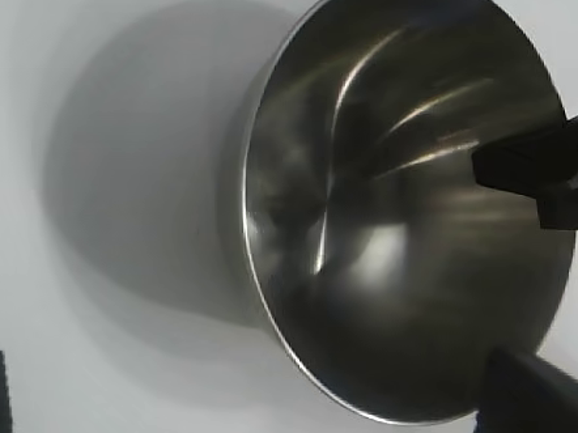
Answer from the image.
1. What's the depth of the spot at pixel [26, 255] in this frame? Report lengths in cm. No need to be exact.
33 cm
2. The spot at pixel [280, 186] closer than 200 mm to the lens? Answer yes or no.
no
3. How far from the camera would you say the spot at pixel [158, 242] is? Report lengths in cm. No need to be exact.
36 cm
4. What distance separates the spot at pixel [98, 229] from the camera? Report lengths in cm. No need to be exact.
35 cm
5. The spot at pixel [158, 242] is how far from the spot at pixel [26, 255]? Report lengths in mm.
69 mm
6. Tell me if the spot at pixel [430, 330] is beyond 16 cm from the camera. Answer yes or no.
yes
